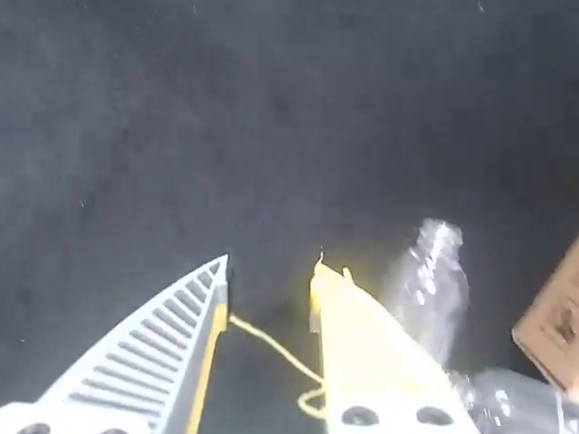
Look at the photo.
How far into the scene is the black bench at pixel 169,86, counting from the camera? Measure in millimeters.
Roughly 216 millimetres from the viewpoint.

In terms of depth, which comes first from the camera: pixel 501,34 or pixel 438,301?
Pixel 501,34 is closer to the camera.

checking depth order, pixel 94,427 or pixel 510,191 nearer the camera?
Pixel 94,427, by the look of it.

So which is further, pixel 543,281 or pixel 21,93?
The more distant is pixel 543,281.

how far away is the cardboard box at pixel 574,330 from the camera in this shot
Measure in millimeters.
Close to 231 millimetres.

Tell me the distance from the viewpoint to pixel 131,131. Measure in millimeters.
About 223 millimetres from the camera.

